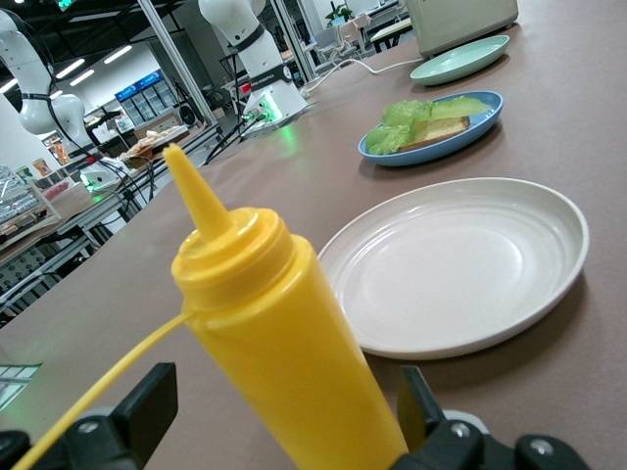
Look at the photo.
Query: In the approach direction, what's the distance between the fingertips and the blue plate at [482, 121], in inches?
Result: 11.5 in
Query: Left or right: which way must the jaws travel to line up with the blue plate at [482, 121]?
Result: Right
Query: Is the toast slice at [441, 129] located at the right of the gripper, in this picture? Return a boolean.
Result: True
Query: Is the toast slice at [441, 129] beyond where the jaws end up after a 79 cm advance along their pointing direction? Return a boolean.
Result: False
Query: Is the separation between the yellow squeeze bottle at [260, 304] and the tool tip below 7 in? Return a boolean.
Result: True
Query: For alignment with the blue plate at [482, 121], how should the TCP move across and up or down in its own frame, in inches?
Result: Right: 8.1 in and up: 6.3 in
